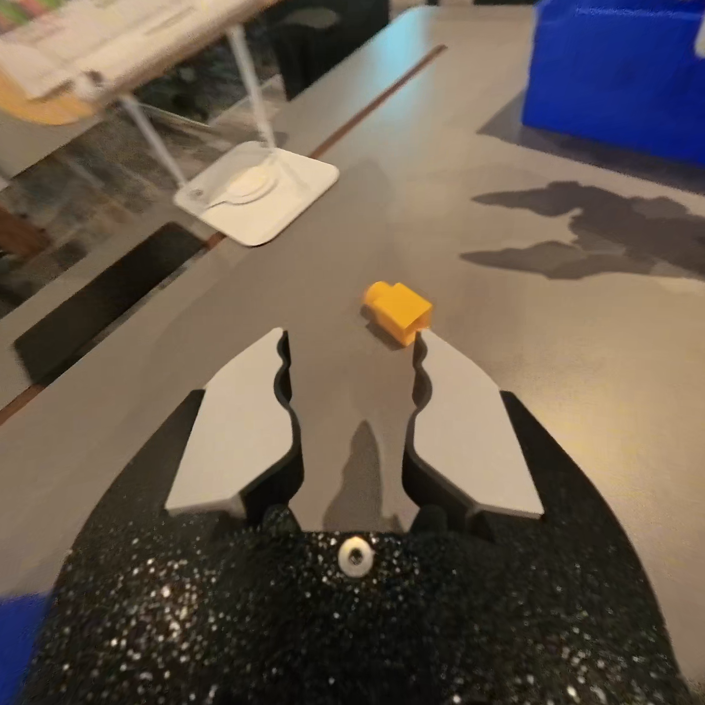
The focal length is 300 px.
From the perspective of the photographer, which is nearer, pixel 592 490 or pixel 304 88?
pixel 592 490

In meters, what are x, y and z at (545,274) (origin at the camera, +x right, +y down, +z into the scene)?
(0.176, -0.071, 0.269)

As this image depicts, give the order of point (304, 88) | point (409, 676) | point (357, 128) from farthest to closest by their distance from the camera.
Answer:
point (304, 88) > point (357, 128) > point (409, 676)

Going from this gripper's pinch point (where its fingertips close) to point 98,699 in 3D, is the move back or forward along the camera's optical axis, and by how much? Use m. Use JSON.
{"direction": "back", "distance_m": 0.107}

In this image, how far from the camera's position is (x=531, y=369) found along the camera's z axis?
233 millimetres

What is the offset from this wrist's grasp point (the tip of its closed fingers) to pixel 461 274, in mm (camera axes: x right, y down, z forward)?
(105, -67, 143)

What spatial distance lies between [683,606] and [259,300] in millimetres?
379

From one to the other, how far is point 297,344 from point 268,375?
192 mm

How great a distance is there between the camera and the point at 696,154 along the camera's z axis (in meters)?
0.286

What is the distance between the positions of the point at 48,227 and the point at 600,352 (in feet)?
9.658

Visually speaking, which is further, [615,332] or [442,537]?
[615,332]

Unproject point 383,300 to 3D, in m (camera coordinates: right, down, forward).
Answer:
(0.026, -0.044, 0.251)

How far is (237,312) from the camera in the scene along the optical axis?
0.322 metres

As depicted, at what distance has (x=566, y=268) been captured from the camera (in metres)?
0.268

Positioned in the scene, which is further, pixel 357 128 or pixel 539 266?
pixel 357 128

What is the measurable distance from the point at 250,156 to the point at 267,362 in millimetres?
486

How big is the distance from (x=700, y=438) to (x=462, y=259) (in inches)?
8.47

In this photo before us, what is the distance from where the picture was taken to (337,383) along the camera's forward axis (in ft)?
0.853

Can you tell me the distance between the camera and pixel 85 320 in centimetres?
36.5

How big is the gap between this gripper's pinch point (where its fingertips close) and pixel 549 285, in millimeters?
218

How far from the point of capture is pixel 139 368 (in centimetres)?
31.3

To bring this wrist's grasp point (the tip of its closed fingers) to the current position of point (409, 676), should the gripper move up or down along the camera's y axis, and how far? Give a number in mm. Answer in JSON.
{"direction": "down", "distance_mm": 51}

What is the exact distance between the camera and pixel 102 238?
1.776 m

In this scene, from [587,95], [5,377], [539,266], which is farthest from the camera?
[5,377]

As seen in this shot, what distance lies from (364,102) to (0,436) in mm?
647

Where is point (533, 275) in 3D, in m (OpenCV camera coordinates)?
(0.166, -0.070, 0.271)

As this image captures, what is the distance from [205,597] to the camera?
0.148 ft
